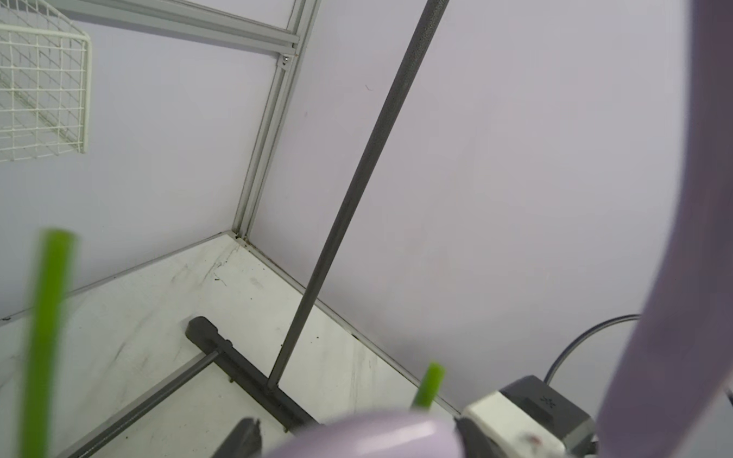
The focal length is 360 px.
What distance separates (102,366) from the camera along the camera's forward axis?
47.0 centimetres

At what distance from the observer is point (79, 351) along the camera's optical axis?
1.547ft

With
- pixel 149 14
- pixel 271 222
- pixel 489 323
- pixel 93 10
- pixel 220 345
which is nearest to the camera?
pixel 93 10

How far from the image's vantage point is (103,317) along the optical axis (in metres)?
0.522

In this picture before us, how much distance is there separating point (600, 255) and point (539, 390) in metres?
0.489

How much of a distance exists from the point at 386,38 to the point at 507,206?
326 mm

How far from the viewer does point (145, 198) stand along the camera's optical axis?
58.0 cm

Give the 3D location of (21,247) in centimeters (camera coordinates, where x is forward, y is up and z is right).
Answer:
(45.2, -2.1, -43.4)

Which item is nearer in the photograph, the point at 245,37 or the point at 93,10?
the point at 93,10

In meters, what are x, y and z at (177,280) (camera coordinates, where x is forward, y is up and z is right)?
(0.634, -0.084, -0.331)

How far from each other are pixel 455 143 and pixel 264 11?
366mm

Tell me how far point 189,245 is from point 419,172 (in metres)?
0.477

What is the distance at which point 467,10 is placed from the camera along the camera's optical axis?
546 mm

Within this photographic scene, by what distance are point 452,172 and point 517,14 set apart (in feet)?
0.748

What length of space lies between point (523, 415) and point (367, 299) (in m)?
0.625

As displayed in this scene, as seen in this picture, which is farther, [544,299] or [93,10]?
[544,299]

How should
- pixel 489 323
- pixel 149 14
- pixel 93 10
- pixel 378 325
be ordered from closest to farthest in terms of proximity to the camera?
1. pixel 93 10
2. pixel 149 14
3. pixel 489 323
4. pixel 378 325

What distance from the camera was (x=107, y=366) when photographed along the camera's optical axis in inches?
18.60

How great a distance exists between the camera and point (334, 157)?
705mm

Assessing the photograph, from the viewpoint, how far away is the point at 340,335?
700 mm

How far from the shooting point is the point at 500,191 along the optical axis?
0.591 metres

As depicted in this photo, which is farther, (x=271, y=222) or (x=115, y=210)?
(x=271, y=222)

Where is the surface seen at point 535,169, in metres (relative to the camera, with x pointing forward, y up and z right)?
(0.562, 0.085, 0.256)
